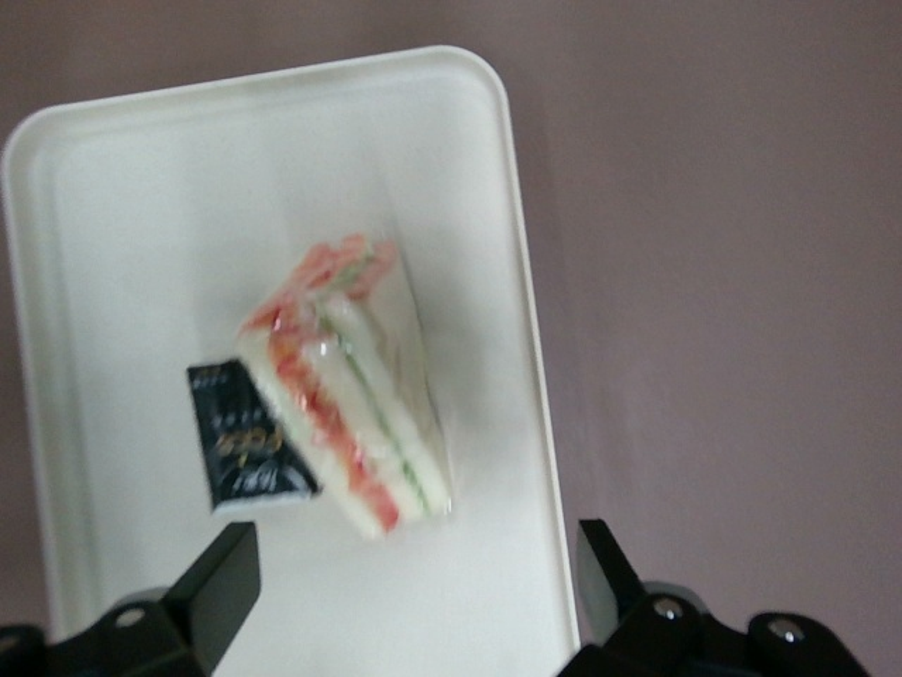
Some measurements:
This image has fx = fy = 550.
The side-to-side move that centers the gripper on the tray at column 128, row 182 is 168 millimetres to the left.
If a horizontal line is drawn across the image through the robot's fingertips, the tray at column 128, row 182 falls above it.
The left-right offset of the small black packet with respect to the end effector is 91 millimetres to the left.
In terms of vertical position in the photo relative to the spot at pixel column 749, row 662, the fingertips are further up.
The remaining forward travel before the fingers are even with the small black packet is 103 millimetres.
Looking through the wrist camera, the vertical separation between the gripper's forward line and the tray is 119 millimetres up.
